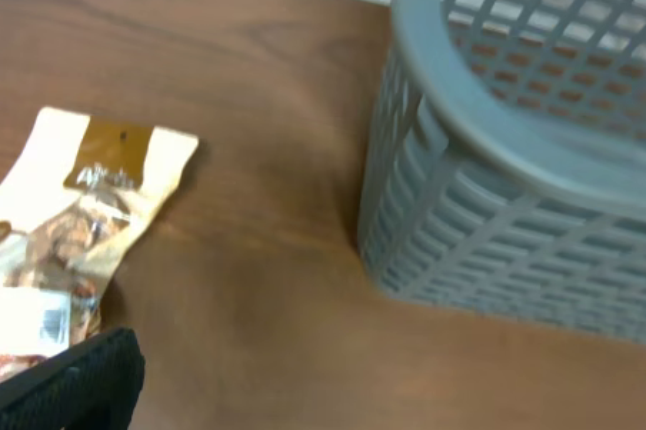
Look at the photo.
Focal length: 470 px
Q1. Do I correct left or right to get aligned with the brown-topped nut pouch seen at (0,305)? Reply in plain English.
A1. To line up with the brown-topped nut pouch seen at (0,305), the gripper must shift left.

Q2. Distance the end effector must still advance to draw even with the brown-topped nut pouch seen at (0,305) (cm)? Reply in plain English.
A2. The axial distance from the jaws to the brown-topped nut pouch seen at (0,305) is 15.6 centimetres.

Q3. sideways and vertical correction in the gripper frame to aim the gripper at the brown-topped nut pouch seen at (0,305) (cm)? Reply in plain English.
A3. The sideways and vertical offset from the gripper's axis to the brown-topped nut pouch seen at (0,305) is 22.6 centimetres to the left and 11.9 centimetres down.

